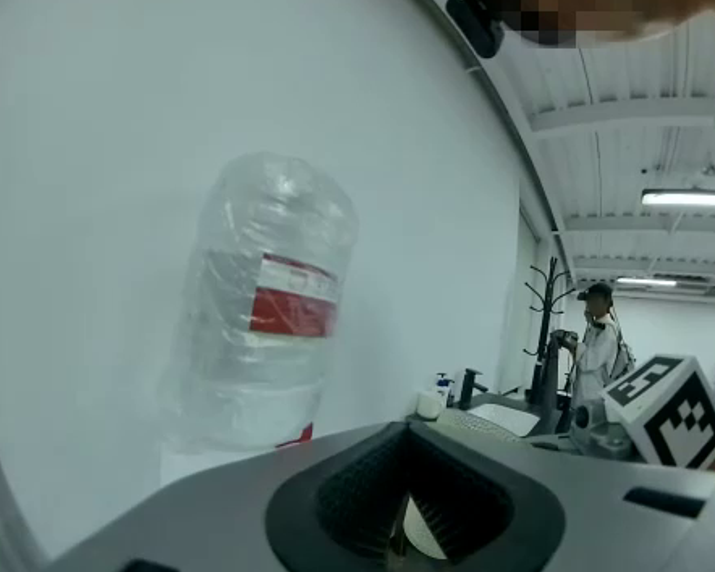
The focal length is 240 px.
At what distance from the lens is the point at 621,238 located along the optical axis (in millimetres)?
2122

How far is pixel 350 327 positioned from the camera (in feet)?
2.261

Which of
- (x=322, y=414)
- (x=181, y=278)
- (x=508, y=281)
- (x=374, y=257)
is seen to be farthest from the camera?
(x=508, y=281)

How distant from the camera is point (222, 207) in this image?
32.7 centimetres

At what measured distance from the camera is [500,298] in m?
1.453

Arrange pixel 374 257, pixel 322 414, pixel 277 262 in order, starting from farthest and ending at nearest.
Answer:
pixel 374 257, pixel 322 414, pixel 277 262

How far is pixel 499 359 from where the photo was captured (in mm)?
1503

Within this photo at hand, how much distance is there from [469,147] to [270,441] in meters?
1.497

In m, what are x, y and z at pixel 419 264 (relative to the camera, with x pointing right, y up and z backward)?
(0.229, 0.084, -0.887)

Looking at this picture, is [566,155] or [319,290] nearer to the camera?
[319,290]

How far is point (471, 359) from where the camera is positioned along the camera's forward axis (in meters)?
1.187

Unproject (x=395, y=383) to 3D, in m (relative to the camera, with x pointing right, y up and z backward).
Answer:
(0.126, -0.343, -0.802)

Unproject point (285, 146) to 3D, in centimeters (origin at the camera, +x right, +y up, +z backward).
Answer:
(-18.5, 34.6, -57.5)

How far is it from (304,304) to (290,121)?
517mm

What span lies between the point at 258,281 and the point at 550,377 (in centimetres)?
177.3

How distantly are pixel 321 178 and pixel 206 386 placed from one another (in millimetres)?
337

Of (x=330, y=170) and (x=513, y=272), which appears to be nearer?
(x=330, y=170)

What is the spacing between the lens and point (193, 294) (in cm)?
31.7

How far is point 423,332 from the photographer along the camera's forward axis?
2.955 ft

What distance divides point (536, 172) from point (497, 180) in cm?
102.2

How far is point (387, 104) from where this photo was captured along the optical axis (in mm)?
777

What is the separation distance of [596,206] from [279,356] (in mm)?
3467

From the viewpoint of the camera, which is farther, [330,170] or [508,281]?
[508,281]
